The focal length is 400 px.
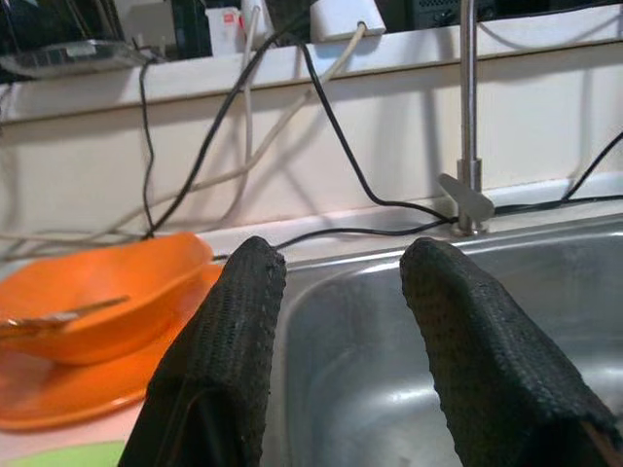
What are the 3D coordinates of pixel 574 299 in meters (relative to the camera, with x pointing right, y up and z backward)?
(0.302, -0.070, -0.450)

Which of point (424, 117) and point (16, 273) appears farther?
point (424, 117)

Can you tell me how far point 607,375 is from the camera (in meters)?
0.445

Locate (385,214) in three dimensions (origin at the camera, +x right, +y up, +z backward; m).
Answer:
(0.093, 0.031, -0.510)

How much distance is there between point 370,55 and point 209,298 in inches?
16.86

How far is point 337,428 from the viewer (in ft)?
1.306

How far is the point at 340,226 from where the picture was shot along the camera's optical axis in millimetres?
513

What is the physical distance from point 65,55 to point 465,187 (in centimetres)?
43.0

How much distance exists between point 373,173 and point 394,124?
67 mm

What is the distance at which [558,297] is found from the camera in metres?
0.450

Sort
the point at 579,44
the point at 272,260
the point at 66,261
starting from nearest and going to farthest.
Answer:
the point at 272,260, the point at 66,261, the point at 579,44

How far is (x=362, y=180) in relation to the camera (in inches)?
16.43

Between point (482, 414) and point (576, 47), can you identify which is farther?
point (576, 47)

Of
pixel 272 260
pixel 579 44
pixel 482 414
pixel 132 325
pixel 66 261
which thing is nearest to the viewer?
pixel 482 414

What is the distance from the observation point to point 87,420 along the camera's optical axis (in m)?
0.242

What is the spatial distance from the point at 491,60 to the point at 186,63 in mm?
361

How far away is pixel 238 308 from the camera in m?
0.070

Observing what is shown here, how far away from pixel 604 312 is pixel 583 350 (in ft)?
0.167

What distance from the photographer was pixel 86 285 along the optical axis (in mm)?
375

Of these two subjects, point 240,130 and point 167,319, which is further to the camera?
point 240,130

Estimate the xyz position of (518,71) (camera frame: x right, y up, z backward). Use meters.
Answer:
(0.254, 0.209, -0.481)

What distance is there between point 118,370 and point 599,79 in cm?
62.5

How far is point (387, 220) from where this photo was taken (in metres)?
0.508
